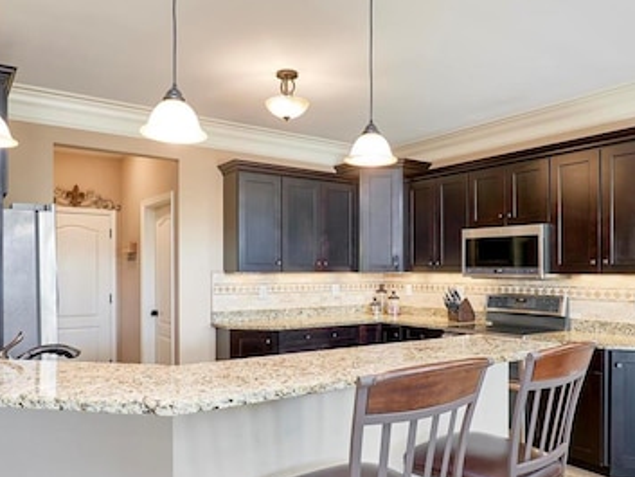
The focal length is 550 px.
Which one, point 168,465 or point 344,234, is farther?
point 344,234

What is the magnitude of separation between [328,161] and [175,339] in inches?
96.4

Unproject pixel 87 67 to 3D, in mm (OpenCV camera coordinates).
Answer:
(-1542, -1138, 3674)

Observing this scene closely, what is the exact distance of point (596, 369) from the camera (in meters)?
3.73

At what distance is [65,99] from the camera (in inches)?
168

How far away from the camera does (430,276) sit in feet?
18.6

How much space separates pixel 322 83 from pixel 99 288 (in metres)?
3.70

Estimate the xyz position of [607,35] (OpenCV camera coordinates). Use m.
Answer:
(1.65, -1.16, 3.25)

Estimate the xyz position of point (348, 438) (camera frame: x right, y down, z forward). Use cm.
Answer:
(11, 70, 190)

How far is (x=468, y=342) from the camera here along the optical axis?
2.33m

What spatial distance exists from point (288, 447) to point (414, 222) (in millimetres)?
4067

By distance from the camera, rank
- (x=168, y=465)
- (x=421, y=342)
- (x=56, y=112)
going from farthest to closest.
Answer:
(x=56, y=112)
(x=421, y=342)
(x=168, y=465)

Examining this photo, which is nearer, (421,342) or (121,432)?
(121,432)

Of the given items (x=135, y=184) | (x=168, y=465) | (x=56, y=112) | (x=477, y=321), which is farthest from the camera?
(x=135, y=184)

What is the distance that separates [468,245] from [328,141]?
5.89 feet

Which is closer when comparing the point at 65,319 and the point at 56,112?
the point at 56,112

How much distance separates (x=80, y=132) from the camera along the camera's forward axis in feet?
14.5

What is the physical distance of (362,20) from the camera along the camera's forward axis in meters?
3.01

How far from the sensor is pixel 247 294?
5266 millimetres

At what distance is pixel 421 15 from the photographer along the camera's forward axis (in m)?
2.97

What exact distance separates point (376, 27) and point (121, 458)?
2.55 m

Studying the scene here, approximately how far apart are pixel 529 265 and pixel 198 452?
357cm

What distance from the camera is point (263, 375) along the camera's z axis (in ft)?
4.99
